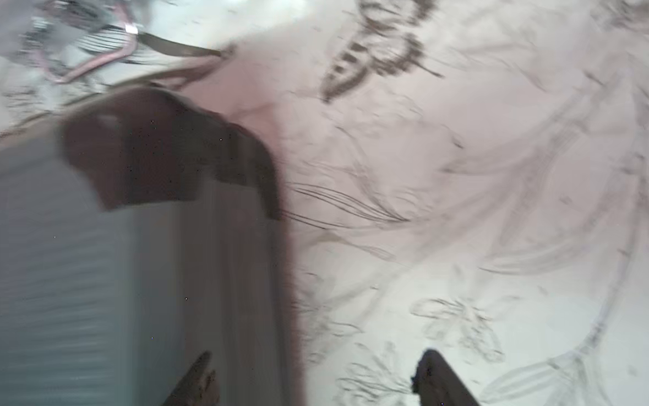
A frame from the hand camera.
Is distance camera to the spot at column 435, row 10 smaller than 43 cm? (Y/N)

Y

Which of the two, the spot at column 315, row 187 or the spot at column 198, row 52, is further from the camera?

the spot at column 198, row 52

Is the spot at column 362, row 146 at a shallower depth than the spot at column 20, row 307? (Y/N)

N

